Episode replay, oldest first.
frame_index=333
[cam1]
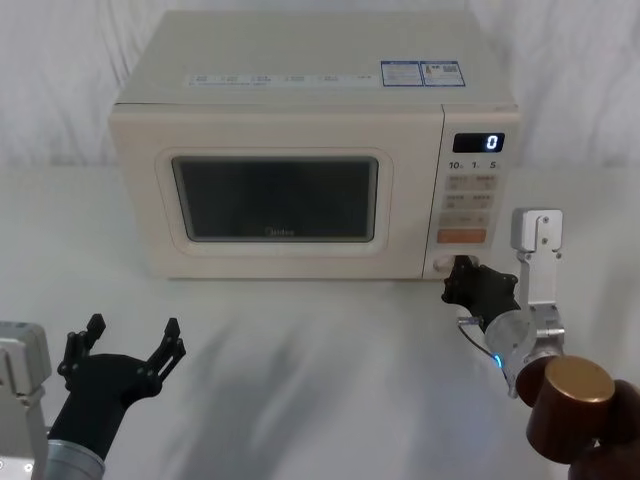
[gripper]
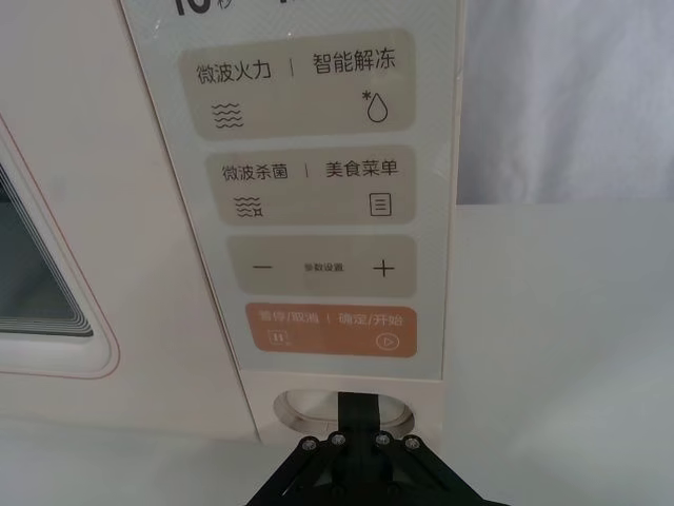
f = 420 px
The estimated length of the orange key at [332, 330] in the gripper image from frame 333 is 5.9 cm.
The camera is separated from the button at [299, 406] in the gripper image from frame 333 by 17.5 cm.
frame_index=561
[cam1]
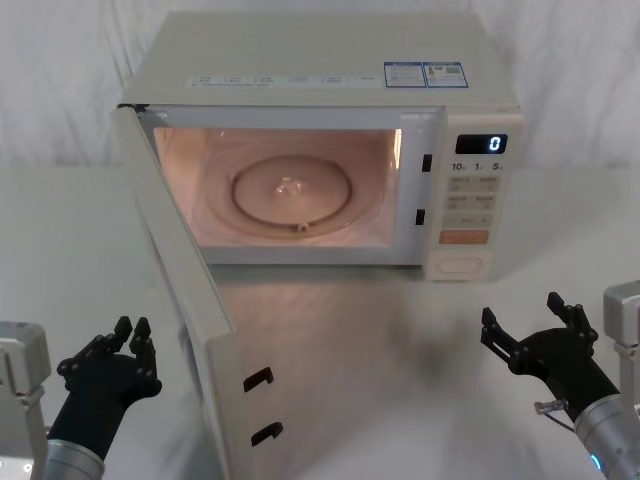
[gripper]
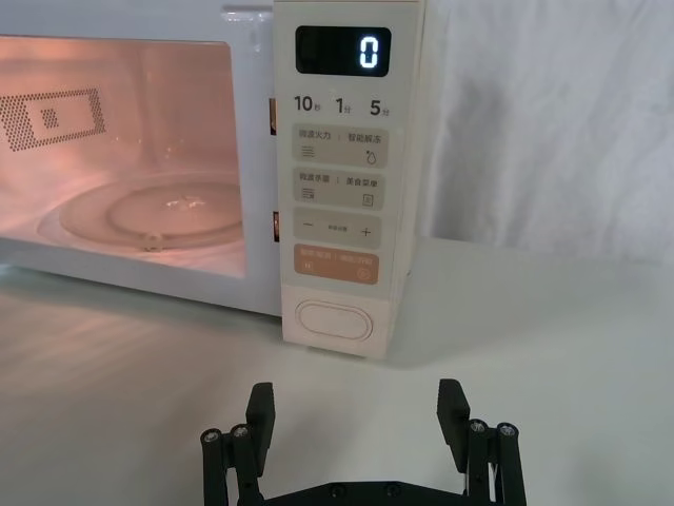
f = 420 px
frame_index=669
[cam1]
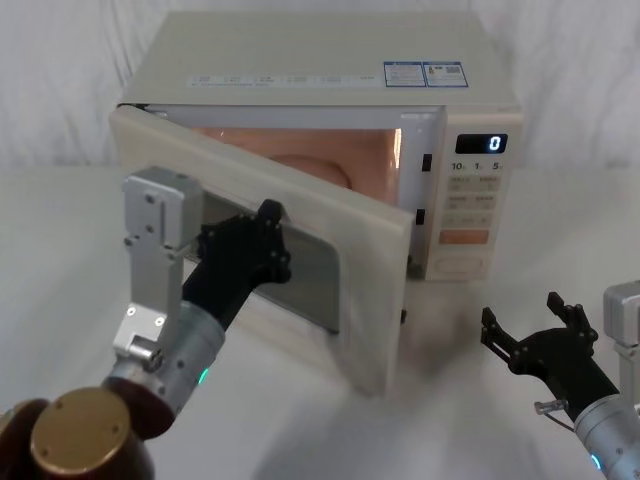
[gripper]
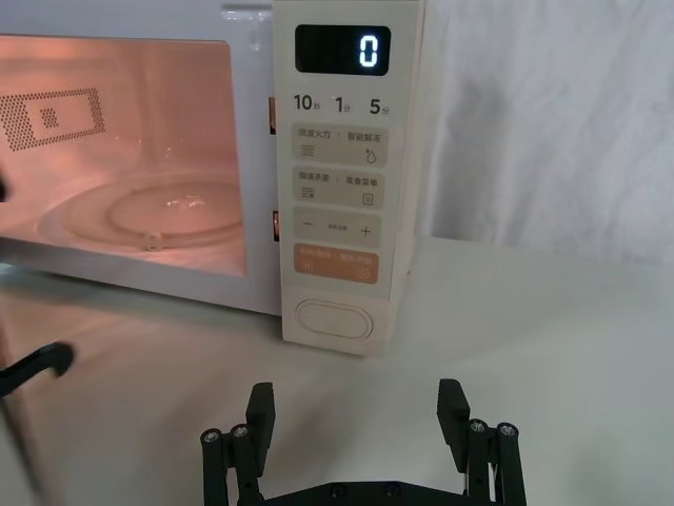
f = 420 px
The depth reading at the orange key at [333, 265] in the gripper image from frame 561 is 28.3 cm.
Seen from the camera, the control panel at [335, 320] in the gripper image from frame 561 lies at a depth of 30.3 cm.
